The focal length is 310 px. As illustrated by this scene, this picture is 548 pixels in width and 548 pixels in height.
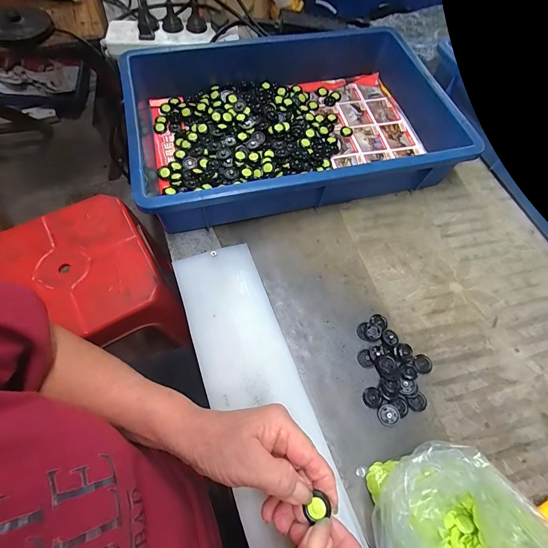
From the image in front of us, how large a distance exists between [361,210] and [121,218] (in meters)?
0.458

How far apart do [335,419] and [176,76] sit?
525 millimetres

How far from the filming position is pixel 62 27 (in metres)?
0.714

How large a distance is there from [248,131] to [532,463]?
1.661 ft

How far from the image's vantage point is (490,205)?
435 millimetres

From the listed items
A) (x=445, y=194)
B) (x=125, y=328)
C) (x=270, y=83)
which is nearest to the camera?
(x=445, y=194)

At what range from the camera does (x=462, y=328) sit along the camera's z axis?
358 millimetres

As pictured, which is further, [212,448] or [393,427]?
[393,427]

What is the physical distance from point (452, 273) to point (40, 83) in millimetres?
1668

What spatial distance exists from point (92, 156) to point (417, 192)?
1273mm

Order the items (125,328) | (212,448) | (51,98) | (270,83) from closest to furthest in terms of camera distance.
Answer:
(212,448), (270,83), (125,328), (51,98)

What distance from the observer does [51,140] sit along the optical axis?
1.231 meters

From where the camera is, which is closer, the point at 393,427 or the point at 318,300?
the point at 393,427

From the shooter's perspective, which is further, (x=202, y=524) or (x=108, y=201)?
(x=108, y=201)

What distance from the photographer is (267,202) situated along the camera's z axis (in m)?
0.370

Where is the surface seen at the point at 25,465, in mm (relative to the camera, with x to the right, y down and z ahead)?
(-131, 102, 162)

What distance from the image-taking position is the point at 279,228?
1.323ft

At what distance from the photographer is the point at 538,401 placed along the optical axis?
1.065 feet

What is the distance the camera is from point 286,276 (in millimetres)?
377

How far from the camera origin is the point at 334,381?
1.066ft

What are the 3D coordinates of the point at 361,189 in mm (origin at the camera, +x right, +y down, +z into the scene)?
(114, -111, 398)

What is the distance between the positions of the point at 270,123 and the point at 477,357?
402 millimetres

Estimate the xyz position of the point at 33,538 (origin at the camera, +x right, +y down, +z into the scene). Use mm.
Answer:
(-115, 126, 146)
